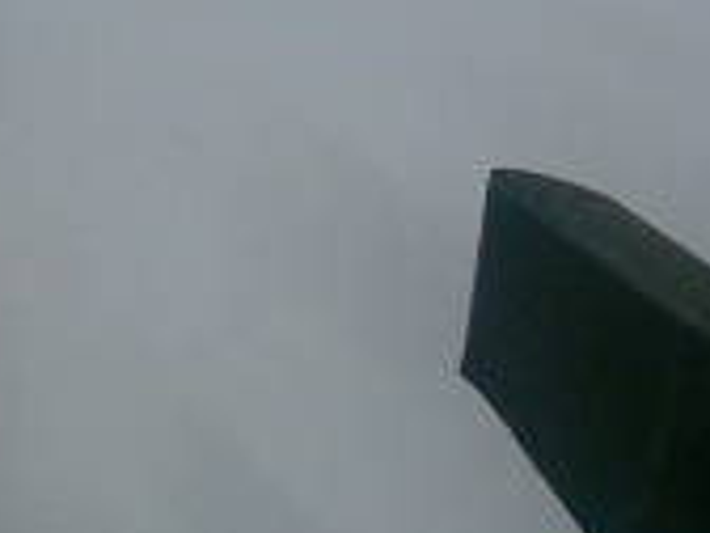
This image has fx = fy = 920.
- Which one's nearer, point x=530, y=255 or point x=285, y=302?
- point x=530, y=255
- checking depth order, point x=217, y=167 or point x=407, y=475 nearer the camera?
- point x=407, y=475
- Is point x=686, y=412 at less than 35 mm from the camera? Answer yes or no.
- no
